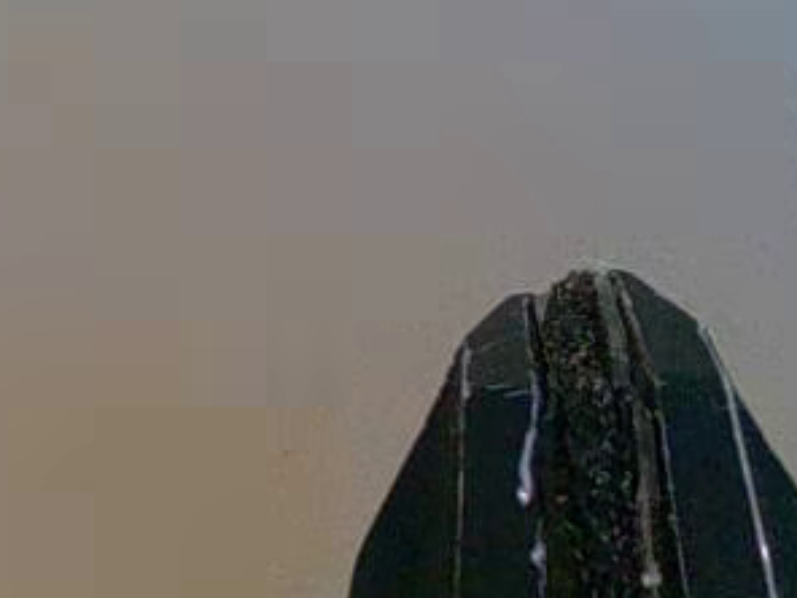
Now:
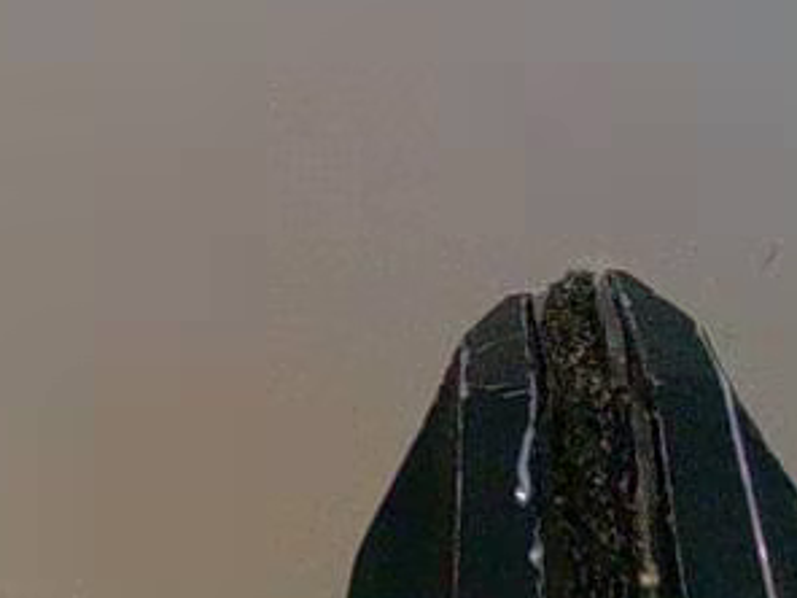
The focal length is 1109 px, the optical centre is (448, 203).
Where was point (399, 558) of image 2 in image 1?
on the gripper
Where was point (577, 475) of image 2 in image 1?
on the gripper
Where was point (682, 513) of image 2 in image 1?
on the gripper
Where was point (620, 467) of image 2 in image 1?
on the gripper
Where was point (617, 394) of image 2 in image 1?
on the gripper
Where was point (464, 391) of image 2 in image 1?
on the gripper
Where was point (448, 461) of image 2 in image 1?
on the gripper
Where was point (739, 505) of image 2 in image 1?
on the gripper
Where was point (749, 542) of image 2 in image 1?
on the gripper
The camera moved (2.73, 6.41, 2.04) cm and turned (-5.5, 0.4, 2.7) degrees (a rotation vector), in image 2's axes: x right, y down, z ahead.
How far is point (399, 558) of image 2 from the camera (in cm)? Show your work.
Match in image 1: it moves with the camera, so can't triangulate
Depth by eye: about 7.6 cm
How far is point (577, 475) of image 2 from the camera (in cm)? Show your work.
Match in image 1: it moves with the camera, so can't triangulate
Depth by eye: about 7.8 cm
